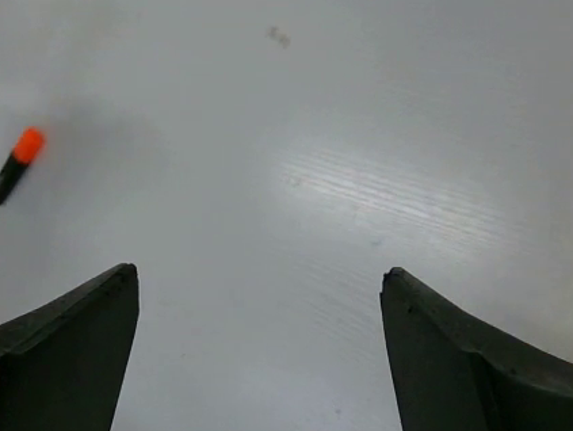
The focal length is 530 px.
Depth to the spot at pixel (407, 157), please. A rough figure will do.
36 cm.
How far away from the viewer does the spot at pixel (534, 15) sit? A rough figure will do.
33 cm.
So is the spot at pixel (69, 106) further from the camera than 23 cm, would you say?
Yes.
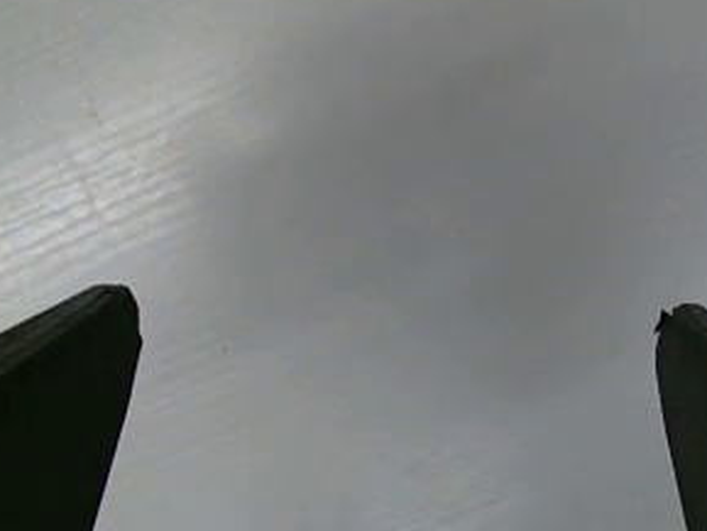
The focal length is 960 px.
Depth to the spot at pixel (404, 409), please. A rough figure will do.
34 cm.
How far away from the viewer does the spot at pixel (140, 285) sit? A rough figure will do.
33 cm.
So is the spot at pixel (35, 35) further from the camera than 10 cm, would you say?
Yes.
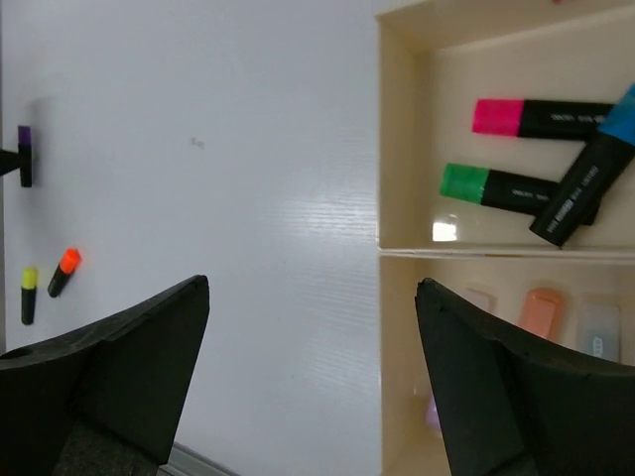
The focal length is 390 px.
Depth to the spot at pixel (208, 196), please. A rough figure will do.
46 cm.
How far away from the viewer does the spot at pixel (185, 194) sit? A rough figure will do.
48 cm.
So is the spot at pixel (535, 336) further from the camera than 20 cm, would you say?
No.
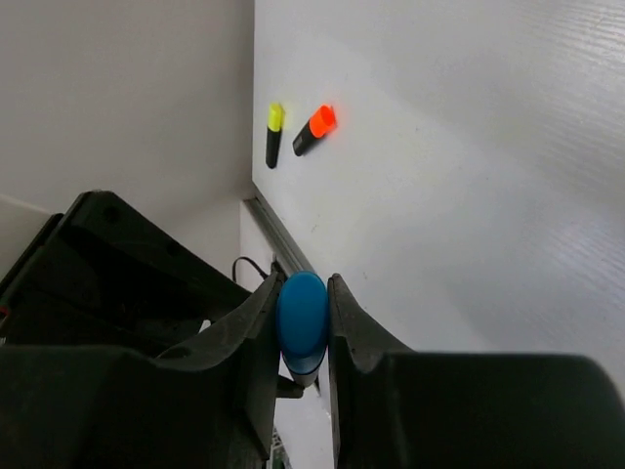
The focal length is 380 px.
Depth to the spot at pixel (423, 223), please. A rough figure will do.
33 cm.
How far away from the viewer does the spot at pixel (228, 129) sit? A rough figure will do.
72 cm.
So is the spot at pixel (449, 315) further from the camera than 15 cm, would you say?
Yes.
